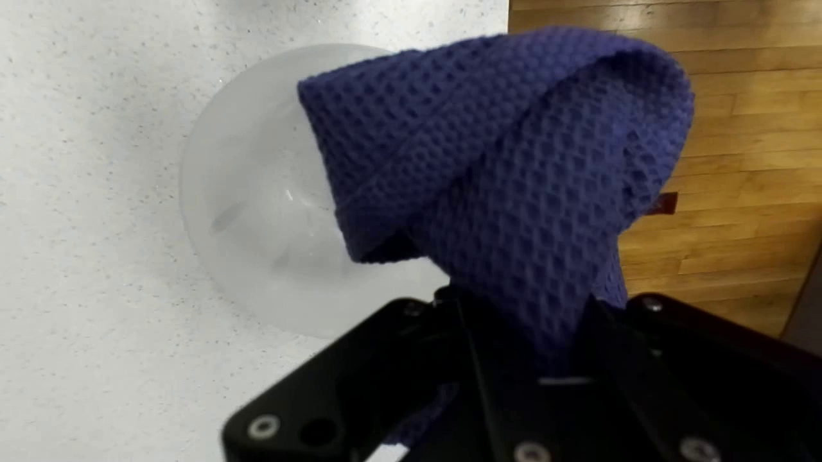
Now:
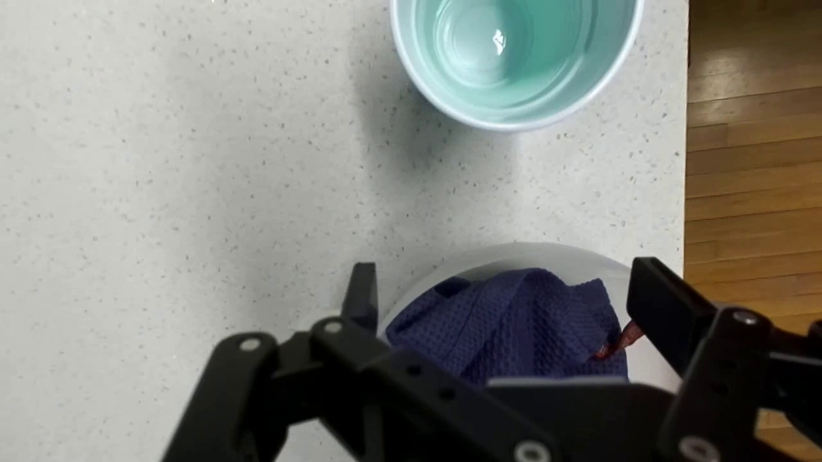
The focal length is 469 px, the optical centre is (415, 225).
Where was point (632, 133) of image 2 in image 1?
out of view
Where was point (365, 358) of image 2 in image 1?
on the gripper
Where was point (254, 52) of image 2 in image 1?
out of view
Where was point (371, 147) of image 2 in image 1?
out of view
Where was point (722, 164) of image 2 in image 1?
hidden
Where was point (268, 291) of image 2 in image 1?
[107, 104]
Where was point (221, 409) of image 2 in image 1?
on the gripper
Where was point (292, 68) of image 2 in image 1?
out of view
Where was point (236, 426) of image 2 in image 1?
on the gripper
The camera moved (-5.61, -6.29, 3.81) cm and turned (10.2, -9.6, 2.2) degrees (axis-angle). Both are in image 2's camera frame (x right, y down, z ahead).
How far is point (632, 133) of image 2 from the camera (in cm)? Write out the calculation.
Same point in image 1: out of view, so can't triangulate
Estimated depth ≈ 29.6 cm
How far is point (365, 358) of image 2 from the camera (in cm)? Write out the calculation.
Same point in image 1: it moves with the camera, so can't triangulate
Estimated depth ≈ 10.0 cm
